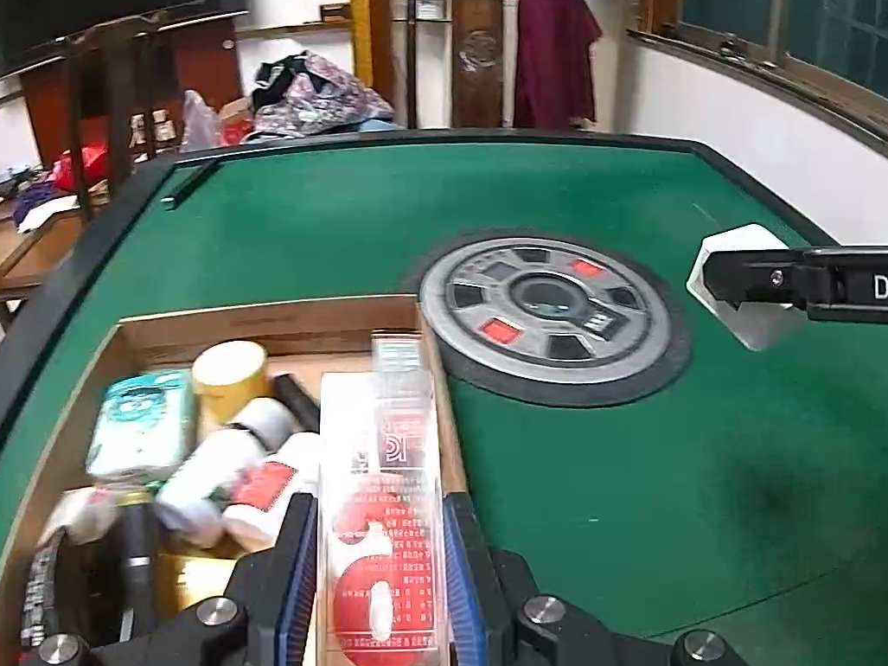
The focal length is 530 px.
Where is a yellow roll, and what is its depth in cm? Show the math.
Location: (231, 371)
Edges: (199, 398), (265, 353)
Span in the image = √((265 - 199)² + (398 - 353)²) = 80 px
True span ≈ 4.4 cm
Depth = focal length × true span / span in the image = 530 × 4.4 / 80 = 29.1 cm
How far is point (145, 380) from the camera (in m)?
0.299
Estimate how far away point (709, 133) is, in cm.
143.6
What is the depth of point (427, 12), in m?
1.797
